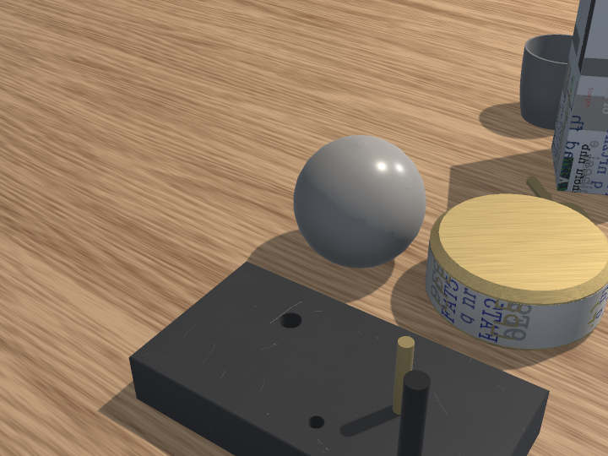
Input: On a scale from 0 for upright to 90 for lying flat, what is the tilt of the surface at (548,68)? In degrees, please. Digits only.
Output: 0
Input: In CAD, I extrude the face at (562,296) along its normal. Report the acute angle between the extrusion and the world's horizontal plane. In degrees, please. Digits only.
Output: 45
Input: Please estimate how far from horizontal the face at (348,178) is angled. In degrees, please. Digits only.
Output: 37
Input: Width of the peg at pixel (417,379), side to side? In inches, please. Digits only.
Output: 0.3
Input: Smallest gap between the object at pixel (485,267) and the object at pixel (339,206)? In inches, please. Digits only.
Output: 0.2
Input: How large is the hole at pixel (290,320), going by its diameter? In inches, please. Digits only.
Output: 0.4
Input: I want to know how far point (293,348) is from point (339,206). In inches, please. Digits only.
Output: 3.0
